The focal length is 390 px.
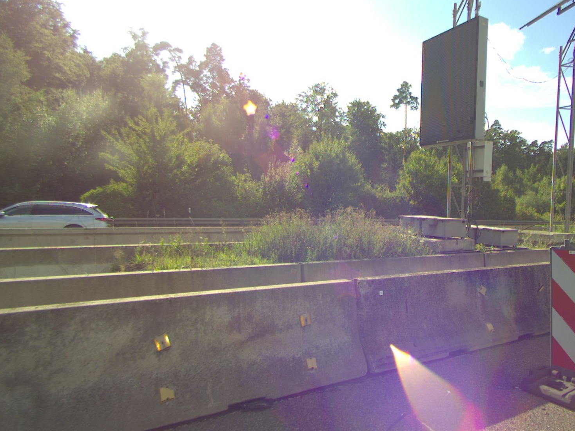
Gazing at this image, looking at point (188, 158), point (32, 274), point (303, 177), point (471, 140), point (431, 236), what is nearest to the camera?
point (32, 274)

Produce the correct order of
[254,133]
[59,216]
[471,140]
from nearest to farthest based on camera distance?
[471,140] → [59,216] → [254,133]

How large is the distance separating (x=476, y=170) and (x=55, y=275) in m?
7.21

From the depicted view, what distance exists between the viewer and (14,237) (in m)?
9.47

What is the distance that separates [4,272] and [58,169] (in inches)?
1465

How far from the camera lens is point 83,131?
126 ft

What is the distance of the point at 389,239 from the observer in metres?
5.72

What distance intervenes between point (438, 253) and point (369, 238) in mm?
1289

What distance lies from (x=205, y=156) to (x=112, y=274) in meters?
24.7

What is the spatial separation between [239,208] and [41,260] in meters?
21.9

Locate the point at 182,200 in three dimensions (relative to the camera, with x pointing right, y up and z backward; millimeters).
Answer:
(-6637, 957, -25275)

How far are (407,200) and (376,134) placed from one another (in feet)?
147

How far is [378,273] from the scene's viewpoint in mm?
5307

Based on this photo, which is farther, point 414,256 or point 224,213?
point 224,213

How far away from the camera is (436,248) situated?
628 cm

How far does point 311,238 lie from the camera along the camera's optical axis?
5.61m

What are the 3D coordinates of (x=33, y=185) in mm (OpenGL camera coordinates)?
(-22734, 2657, -37058)

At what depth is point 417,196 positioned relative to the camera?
3479cm

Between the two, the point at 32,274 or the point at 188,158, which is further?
the point at 188,158

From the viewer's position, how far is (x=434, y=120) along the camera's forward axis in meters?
7.26

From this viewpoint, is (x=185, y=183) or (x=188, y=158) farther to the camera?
(x=188, y=158)

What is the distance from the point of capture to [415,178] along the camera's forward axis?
37.4m

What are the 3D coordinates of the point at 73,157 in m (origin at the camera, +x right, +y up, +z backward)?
(-19.03, 4.99, -36.43)
